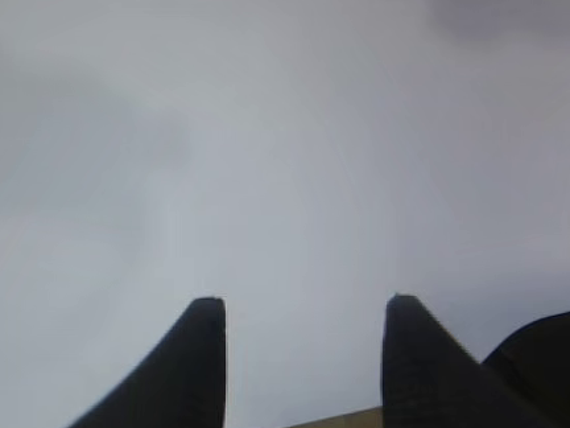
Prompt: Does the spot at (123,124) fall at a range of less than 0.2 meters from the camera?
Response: No

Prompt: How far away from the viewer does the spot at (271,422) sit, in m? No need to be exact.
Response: 0.33 meters

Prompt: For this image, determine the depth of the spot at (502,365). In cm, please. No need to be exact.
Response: 31 centimeters

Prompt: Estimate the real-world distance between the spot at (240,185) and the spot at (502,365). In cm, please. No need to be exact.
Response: 15 centimeters

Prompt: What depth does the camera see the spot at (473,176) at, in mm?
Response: 299 millimeters

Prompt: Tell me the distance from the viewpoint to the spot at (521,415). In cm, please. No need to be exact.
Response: 8 centimeters

